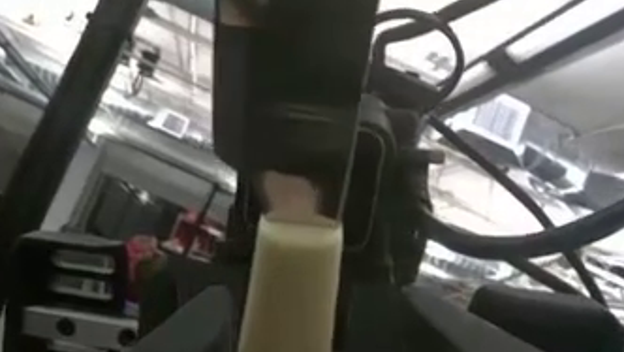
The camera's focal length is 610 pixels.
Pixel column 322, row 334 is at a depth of 8.6 cm.
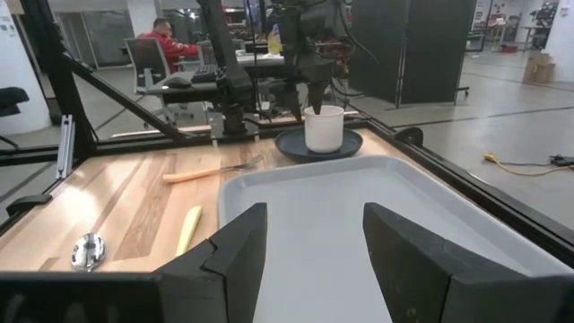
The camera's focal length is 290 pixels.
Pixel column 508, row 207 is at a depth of 41.0 cm.
